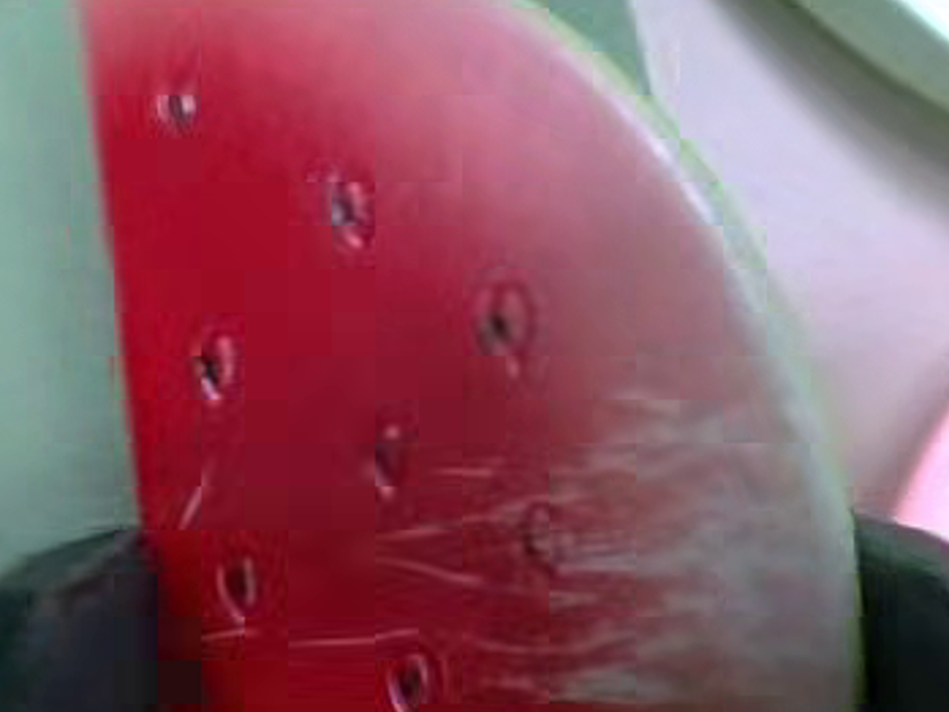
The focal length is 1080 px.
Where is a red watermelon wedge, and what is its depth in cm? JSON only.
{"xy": [493, 506], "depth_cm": 8.2}
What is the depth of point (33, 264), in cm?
11.0
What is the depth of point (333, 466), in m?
0.090
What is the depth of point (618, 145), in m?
0.077
